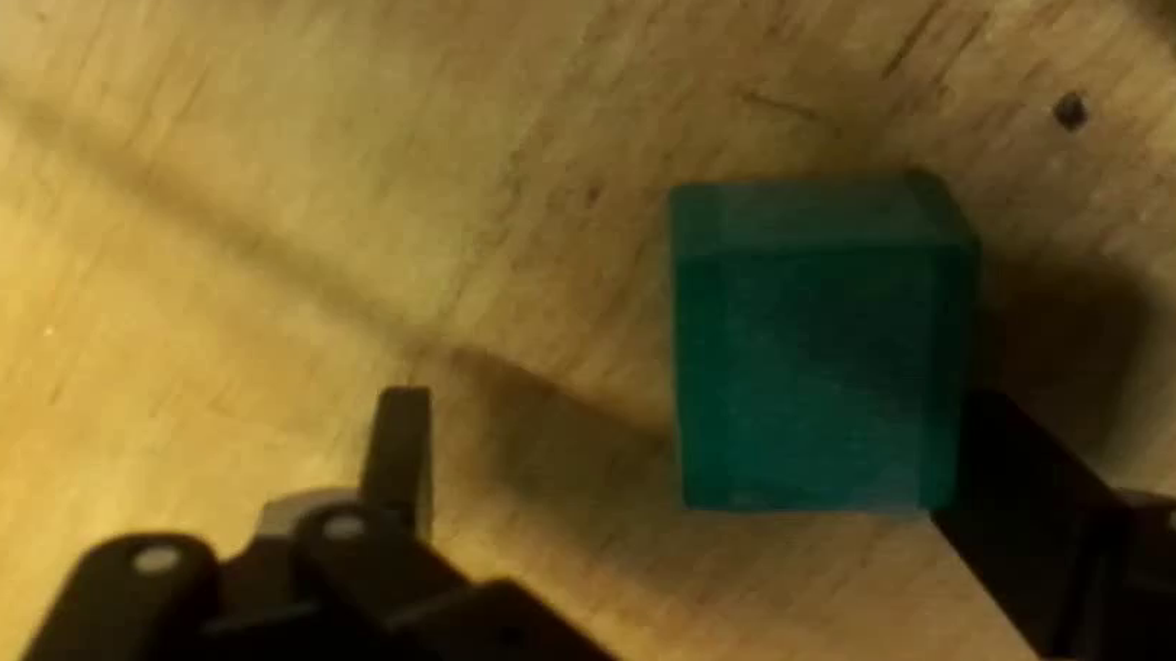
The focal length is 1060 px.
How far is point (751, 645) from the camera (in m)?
0.231
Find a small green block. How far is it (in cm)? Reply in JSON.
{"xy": [821, 268], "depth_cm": 15.0}
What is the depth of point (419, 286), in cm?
20.5
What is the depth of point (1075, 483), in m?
0.131
